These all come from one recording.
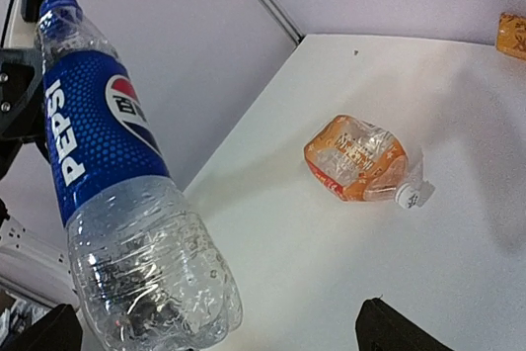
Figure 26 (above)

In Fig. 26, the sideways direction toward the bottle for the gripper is left.
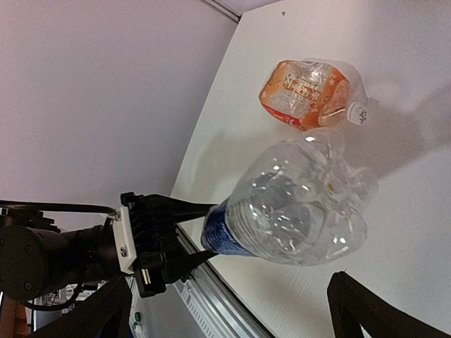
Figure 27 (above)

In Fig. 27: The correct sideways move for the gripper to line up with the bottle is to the right.
